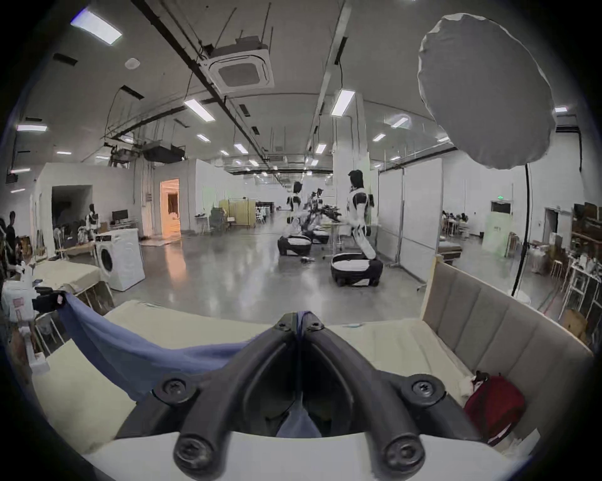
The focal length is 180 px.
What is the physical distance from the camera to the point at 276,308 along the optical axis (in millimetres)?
1826

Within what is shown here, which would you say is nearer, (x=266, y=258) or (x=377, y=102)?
(x=266, y=258)

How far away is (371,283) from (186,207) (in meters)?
6.902

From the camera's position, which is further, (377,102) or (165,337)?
(377,102)

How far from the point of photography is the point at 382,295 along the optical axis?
6.649ft

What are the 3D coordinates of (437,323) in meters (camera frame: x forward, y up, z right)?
(0.671, -0.428, 0.703)

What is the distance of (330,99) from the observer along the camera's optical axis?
4993 mm

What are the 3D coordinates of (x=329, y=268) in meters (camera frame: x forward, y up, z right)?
(3.055, -0.479, 0.493)

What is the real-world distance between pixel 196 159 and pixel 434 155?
10161 mm

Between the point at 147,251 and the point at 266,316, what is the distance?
14.730 ft

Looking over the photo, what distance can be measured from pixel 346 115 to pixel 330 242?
14.227 ft

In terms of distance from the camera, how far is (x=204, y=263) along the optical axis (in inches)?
128.52

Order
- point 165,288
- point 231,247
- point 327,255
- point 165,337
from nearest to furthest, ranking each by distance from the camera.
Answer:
point 165,337
point 165,288
point 327,255
point 231,247

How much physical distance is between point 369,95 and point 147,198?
9356mm

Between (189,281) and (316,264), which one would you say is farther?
(316,264)

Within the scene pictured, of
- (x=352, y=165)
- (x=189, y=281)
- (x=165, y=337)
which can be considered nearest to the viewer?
(x=165, y=337)

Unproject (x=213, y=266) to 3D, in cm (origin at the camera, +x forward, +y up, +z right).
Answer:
(308.1, -49.5, -165.1)

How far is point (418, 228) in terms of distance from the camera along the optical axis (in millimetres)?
2344

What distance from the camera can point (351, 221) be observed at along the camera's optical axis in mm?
2115

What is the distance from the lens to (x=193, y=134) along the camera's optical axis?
20.220 feet

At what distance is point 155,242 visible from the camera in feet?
15.880

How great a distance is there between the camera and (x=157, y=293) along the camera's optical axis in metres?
1.864

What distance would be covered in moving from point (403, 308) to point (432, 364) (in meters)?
1.368
